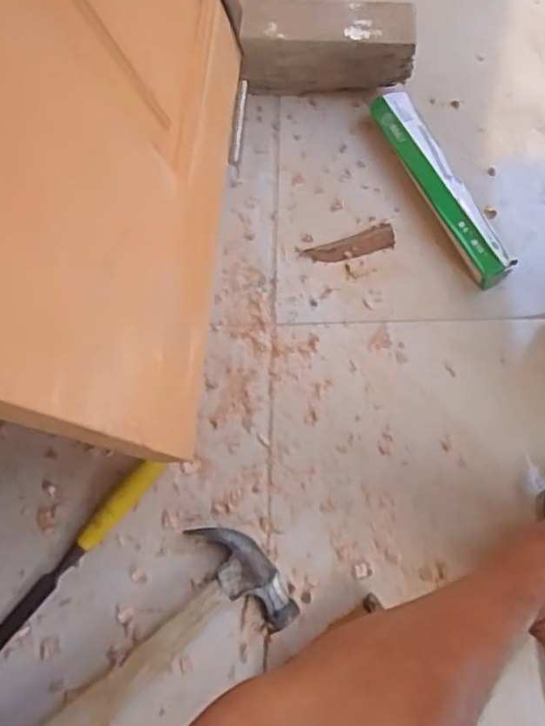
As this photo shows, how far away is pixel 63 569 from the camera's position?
0.671 meters

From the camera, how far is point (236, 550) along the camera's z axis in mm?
638

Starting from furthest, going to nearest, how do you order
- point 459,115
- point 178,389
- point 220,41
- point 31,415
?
point 459,115
point 220,41
point 178,389
point 31,415

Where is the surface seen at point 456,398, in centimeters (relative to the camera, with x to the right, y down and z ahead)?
(19.2, 3.2, 66.2)

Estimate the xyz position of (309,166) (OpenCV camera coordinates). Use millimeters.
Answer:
(45, -238, 742)

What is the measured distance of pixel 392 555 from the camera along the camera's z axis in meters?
0.641

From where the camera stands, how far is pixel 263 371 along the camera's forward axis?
694mm

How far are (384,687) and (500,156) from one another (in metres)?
0.579

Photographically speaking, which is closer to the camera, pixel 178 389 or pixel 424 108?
pixel 178 389

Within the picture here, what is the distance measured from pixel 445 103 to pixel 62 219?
21.08 inches

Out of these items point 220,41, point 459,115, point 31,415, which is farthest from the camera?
point 459,115

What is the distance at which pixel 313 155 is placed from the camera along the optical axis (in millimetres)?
742

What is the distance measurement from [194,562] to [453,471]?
0.261 meters

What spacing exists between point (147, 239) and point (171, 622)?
343 millimetres

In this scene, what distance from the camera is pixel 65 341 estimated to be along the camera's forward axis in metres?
0.393

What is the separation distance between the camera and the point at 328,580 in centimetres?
64.5

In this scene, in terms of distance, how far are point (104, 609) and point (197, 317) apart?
0.292 metres

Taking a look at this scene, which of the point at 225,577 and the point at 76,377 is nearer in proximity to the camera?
the point at 76,377

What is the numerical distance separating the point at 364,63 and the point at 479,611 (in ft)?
1.829

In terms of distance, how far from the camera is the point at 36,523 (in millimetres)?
688

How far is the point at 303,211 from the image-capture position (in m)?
0.731

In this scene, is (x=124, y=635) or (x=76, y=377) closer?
(x=76, y=377)

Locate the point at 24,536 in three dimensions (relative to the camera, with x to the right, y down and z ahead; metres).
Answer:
(-0.230, 0.155, 0.690)
